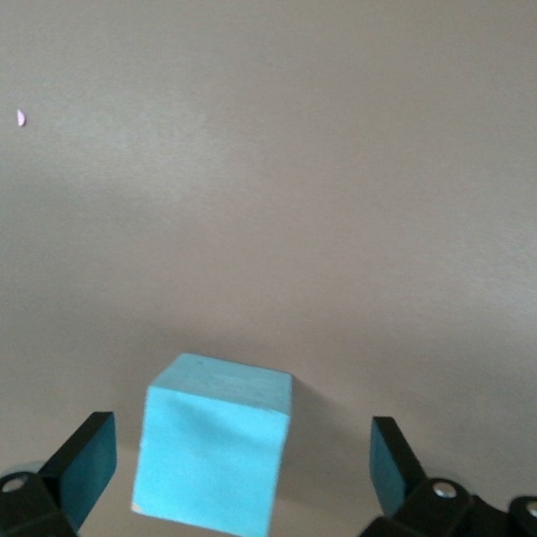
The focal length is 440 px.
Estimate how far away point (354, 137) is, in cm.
22.9
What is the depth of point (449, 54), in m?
0.223
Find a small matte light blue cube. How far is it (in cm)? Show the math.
Pixel: (216, 420)
Edges: (143, 430), (279, 457)
Apparent span = √((279 − 143)² + (457 − 430)²) = 139 px
Physical span ≈ 5.9 cm
Depth = focal length × physical span ÷ apparent span = 440 × 5.9 ÷ 139 = 18.7 cm
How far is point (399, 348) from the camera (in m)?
0.234
